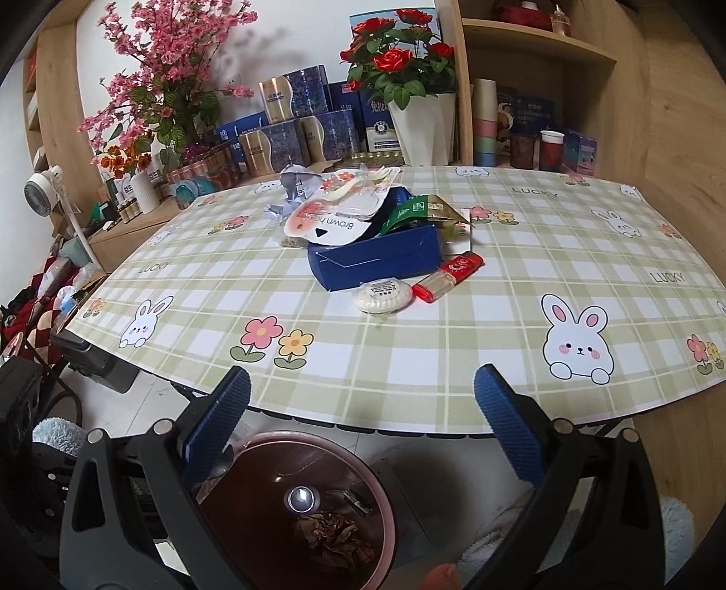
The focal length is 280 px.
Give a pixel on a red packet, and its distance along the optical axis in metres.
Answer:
(447, 271), 0.255 metres

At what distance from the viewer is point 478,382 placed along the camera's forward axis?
10.4 centimetres

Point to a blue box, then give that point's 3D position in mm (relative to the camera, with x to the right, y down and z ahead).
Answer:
[377,258], at (13, -30, 258)

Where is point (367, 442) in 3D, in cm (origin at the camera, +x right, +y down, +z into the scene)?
(1.0, 36.3, 60.0)

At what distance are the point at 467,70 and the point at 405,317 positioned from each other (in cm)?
55.4

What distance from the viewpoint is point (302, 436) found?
0.31 metres

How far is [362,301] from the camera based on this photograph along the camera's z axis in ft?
0.78

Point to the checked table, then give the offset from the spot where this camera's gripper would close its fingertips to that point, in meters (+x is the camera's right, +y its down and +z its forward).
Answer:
(454, 363), offset (0.065, 0.016, 0.061)

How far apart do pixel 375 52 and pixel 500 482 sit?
3.182 ft

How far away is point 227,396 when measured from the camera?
3.41 inches

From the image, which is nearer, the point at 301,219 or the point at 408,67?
the point at 301,219

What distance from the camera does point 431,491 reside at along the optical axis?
48.2 centimetres

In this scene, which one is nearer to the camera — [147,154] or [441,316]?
[441,316]

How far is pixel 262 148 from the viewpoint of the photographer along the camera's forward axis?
79.3 cm

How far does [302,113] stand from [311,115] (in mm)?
32

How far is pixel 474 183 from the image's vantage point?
457 mm

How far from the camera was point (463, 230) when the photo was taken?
318 mm

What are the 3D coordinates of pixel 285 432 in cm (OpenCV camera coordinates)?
(-10.1, 18.3, 31.8)

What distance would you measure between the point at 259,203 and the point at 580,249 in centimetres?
56.7

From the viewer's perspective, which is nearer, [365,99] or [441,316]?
[441,316]

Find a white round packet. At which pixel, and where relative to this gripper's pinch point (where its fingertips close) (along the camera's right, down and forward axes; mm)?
(382, 297), offset (15, -31, 106)
